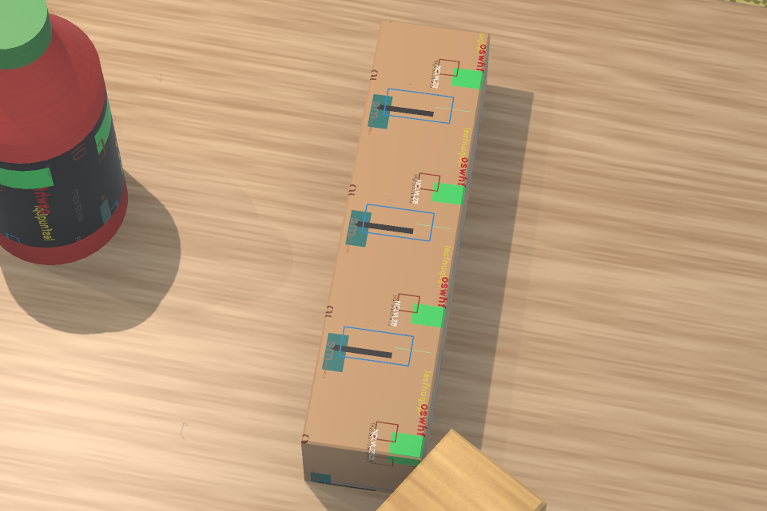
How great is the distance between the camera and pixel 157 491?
83.4cm

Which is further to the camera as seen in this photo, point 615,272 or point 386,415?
point 615,272

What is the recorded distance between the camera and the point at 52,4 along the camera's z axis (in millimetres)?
938

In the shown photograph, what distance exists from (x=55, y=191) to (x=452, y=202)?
15.1cm

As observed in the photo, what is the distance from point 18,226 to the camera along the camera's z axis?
0.853 m

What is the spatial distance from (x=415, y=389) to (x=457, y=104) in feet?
0.407

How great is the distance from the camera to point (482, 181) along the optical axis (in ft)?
2.942

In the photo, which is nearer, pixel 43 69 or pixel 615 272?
pixel 43 69

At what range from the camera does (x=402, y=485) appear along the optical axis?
2.585 feet

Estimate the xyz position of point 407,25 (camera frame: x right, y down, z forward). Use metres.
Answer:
(0.010, -0.093, 0.886)

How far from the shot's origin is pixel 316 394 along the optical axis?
810mm

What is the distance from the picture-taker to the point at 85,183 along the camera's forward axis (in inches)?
32.91

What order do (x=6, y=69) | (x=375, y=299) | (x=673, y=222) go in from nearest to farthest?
(x=6, y=69) → (x=375, y=299) → (x=673, y=222)

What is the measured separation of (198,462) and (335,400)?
0.217ft

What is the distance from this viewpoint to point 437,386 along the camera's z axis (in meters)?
0.848

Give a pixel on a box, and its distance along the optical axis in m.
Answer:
(396, 259), 0.836 m

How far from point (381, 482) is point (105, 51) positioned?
0.757ft

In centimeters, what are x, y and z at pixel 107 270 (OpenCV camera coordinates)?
(-11.0, 0.6, 87.8)
